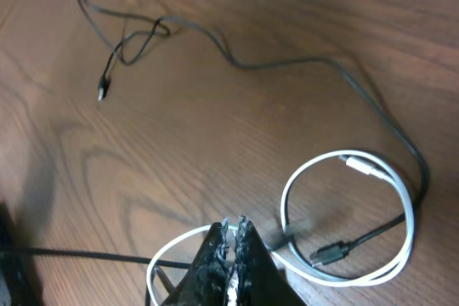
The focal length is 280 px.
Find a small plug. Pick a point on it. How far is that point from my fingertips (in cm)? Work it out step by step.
Where the fingertips would meet: pixel (224, 253), depth ≈ 9.5 cm
Small plug: pixel (328, 254), depth ≈ 18.7 cm
Forward = object depth − fingertip depth = 18.7 − 9.5 = 9.2 cm
Right of the fingertips ≈ 7.0 cm
Down from the fingertips ≈ 3.5 cm
Distance = √(forward² + right² + down²) = √(9.2² + 7.0² + 3.5²) = 12.1 cm
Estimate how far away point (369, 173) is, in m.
0.189
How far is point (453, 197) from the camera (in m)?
0.163
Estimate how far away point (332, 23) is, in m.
0.234
